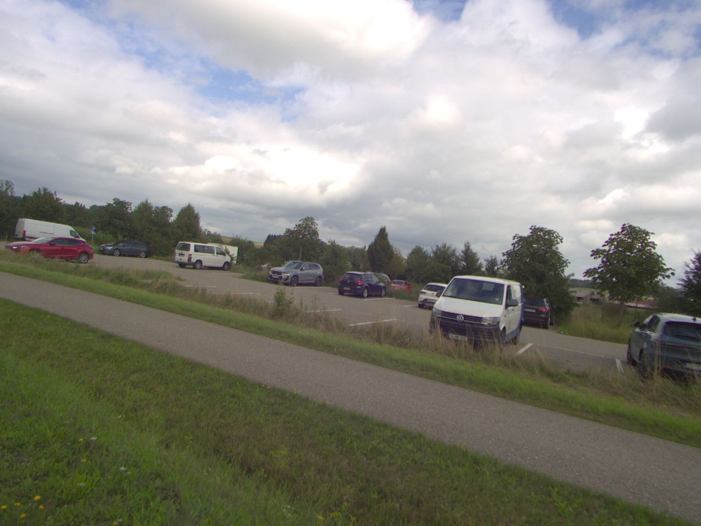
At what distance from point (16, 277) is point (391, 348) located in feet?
41.9

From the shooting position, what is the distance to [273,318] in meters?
13.1

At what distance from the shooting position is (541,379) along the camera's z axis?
912 cm

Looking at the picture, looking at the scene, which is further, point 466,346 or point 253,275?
point 253,275

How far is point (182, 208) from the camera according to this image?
196ft

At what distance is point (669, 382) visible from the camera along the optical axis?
28.4 feet

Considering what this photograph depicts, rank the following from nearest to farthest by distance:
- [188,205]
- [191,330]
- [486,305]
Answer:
[191,330], [486,305], [188,205]

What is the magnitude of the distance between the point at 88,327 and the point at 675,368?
39.3 ft

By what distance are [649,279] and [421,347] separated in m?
16.3

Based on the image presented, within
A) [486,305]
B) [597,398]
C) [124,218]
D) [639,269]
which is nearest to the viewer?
[597,398]

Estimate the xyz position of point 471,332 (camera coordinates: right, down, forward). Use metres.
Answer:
(3.03, 1.68, 10.76)

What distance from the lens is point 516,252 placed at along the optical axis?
26.5m

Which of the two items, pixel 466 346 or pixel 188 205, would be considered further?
pixel 188 205

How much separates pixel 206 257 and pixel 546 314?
2470 cm

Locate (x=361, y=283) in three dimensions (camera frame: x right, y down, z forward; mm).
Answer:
(631, 1161, 25192)

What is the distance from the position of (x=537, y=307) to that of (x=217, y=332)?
1631cm

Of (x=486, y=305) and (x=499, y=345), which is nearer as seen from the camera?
(x=499, y=345)

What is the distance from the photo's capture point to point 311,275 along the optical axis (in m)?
29.3

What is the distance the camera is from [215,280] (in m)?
25.4

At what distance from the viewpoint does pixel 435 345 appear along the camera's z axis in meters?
10.8

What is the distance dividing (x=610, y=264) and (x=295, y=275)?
1776 centimetres

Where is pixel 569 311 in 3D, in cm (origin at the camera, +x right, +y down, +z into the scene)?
(1240, 266, 2434)

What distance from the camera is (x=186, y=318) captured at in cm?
1060
